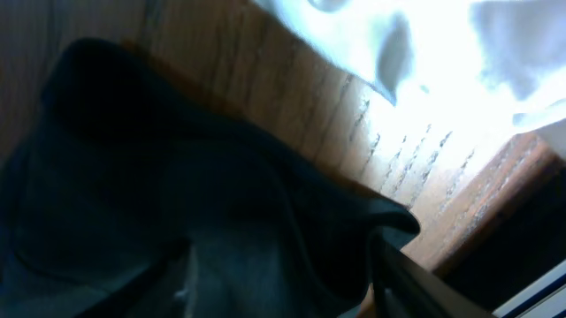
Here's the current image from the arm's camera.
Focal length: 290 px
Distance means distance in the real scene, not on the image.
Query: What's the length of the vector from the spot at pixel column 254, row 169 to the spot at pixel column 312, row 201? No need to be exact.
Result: 21 mm
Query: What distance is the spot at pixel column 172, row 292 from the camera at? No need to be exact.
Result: 75 mm
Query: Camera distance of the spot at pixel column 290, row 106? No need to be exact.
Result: 71 mm
